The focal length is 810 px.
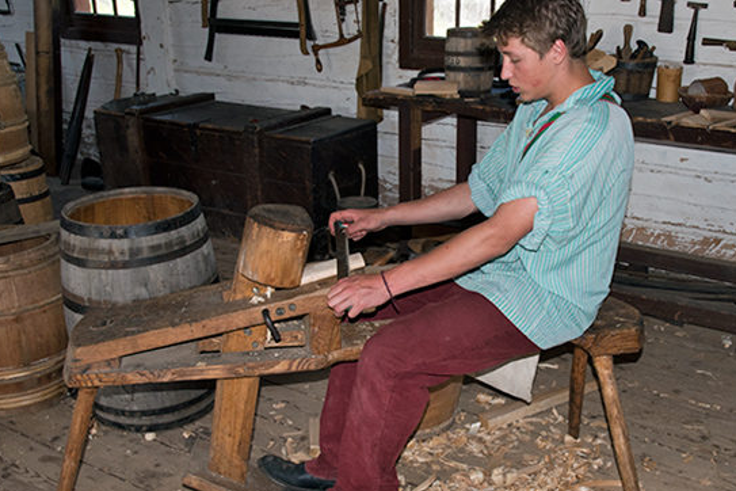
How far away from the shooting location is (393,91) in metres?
4.89

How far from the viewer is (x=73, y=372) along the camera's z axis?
2.65 m

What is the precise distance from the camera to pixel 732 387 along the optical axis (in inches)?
151

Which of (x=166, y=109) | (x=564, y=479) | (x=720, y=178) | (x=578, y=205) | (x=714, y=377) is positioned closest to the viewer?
(x=578, y=205)

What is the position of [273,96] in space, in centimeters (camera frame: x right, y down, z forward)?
(-75, -118, 648)

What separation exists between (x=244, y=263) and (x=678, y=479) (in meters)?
1.94

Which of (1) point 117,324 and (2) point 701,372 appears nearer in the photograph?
(1) point 117,324

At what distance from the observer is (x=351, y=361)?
286cm

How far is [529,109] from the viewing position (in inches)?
118

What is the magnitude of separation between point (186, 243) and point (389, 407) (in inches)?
47.3

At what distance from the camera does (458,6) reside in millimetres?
5504

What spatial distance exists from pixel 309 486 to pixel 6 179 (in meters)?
3.00

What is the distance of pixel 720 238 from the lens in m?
5.02

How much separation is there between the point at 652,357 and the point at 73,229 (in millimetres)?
2862

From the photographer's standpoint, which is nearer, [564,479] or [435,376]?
[435,376]

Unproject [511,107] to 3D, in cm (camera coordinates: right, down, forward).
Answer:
(78, -74, 438)

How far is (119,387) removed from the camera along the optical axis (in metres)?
3.52

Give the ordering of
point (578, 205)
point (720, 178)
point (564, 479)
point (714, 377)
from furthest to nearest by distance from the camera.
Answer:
point (720, 178) > point (714, 377) > point (564, 479) > point (578, 205)

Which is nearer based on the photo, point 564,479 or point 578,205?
point 578,205

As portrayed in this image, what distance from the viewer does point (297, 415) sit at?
3.75 metres

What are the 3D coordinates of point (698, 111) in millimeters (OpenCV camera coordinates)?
(1713, -692, 4159)

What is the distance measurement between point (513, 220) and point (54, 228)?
2.20 m

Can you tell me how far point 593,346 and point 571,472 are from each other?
2.35 ft
